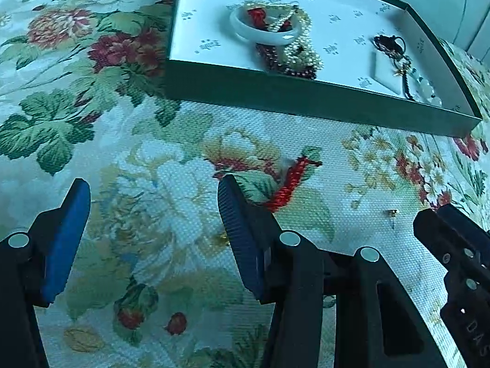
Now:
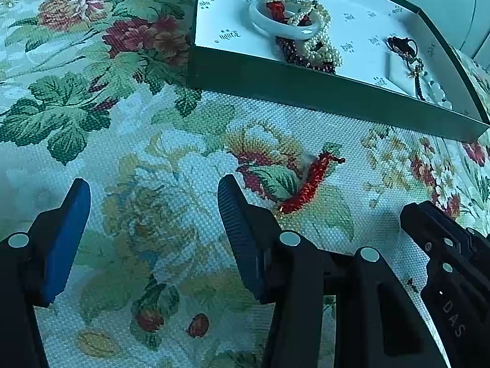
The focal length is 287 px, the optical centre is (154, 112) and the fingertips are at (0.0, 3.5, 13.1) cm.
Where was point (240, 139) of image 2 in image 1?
[217, 146]
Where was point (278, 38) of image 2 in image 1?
[258, 45]
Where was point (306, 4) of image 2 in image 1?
[287, 9]
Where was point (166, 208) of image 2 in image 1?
[145, 214]
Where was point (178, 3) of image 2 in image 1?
[160, 16]
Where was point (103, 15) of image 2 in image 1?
[89, 30]
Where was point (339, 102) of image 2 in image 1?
[319, 105]
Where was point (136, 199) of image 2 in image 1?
[118, 206]
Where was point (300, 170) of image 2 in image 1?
[277, 174]
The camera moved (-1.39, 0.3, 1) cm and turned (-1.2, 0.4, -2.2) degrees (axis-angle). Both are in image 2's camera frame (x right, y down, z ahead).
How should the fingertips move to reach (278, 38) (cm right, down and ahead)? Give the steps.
Match in image 1: (258, 45)
Lens distortion: too large to triangulate
Depth by eye ≈ 21.5 cm
Right of the camera ≈ 10.2 cm
Down from the camera ≈ -6.1 cm
Offset = (right, down, depth) − fingertips = (10.2, -6.1, 21.5) − (0.0, 3.5, 13.1) = (10.2, -9.6, 8.4) cm
Would the fingertips close on that exact spot? no
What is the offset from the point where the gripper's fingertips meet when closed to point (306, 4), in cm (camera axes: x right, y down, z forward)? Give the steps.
Match in image 1: (287, 9)
Lens distortion: too large to triangulate
Depth by eye ≈ 21.9 cm
Right of the camera ≈ 13.7 cm
Down from the camera ≈ -9.7 cm
Offset = (right, down, depth) − fingertips = (13.7, -9.7, 21.9) − (0.0, 3.5, 13.1) = (13.7, -13.2, 8.8) cm
Would the fingertips close on that exact spot? no
